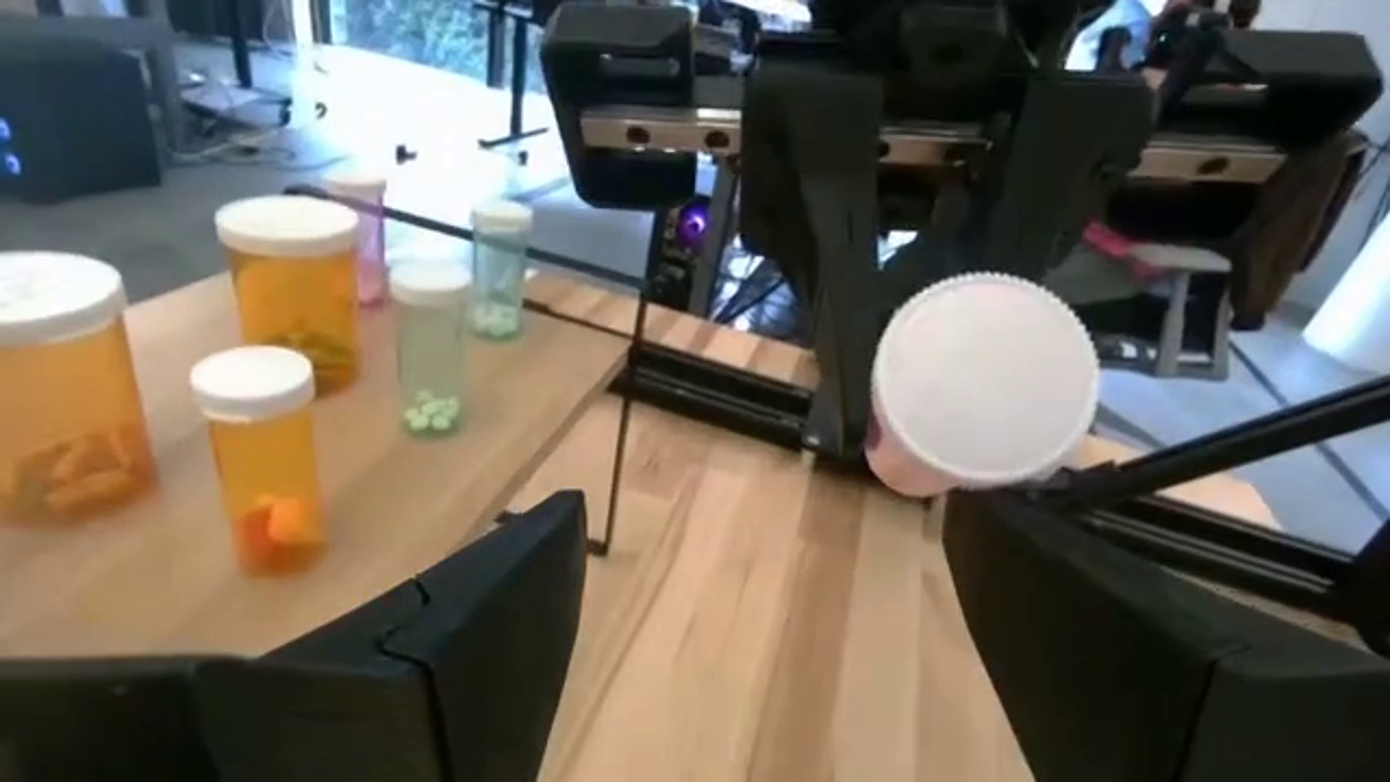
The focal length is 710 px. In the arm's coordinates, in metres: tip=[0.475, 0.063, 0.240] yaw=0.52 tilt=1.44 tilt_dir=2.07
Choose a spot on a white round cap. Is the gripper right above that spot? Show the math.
White round cap: at (987, 366)
Where the gripper would land: below the picture
Offset right in the picture ≈ 0.022 m
Offset up in the picture ≈ -0.001 m
Picture right, in the arm's axes = (cos(yaw), sin(yaw)) = (cos(0.52), sin(0.52)) = (0.868, 0.497)
Picture up, in the arm's axes = (-sin(yaw), cos(yaw)) = (-0.497, 0.868)
Move = offset right × picture right + offset up × picture up = 0.022 × (0.868, 0.497) + (-0.001) × (-0.497, 0.868) = (0.020, 0.010) m
Goal = tip + move = (0.475, 0.063) + (0.020, 0.010) = (0.495, 0.073) m
Distance to move = √(0.020² + 0.010²) = 0.022 m
Lined up (within 0.02 m)? 0.022 ≥ 0.02, so no
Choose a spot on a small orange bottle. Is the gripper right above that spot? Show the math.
Small orange bottle: at (253, 381)
Where the gripper would land: below the picture
Offset right in the picture ≈ -0.118 m
Offset up in the picture ≈ 0.066 m
Picture right, in the arm's axes = (cos(yaw), sin(yaw)) = (cos(0.52), sin(0.52)) = (0.868, 0.497)
Picture up, in the arm's axes = (-sin(yaw), cos(yaw)) = (-0.497, 0.868)
Move = offset right × picture right + offset up × picture up = -0.118 × (0.868, 0.497) + 0.066 × (-0.497, 0.868) = (-0.135, -0.001) m
Goal = tip + move = (0.475, 0.063) + (-0.135, -0.001) = (0.340, 0.062) m
Distance to move = √((-0.135)² + (-0.001)²) = 0.135 m
Lined up (within 0.02 m)? 0.135 ≥ 0.02, so no
